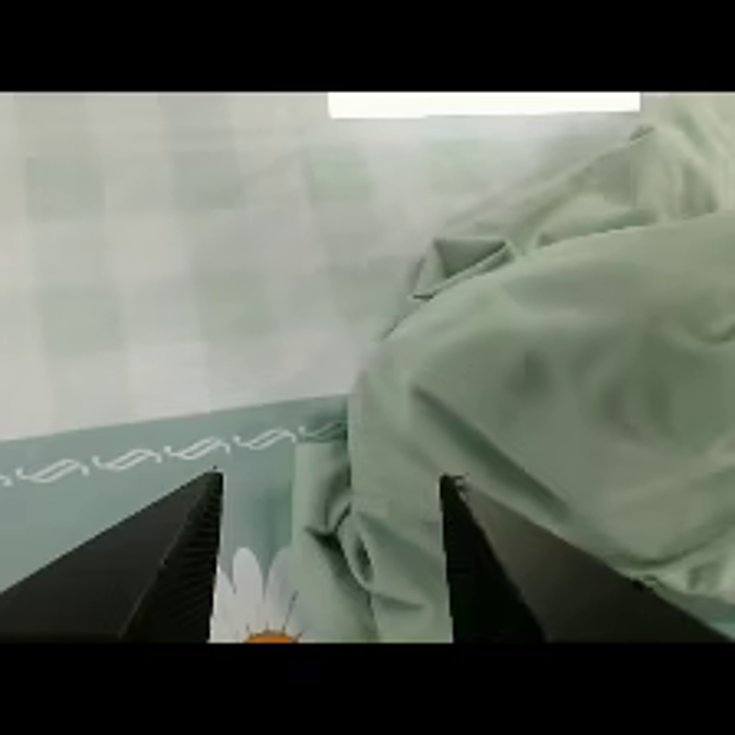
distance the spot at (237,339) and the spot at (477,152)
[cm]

20.3 cm

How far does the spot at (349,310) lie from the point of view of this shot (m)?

0.438 m

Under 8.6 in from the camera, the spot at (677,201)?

no

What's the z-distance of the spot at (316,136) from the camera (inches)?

18.5 in

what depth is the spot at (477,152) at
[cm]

49.7 cm

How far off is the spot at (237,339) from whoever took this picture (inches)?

16.4 in

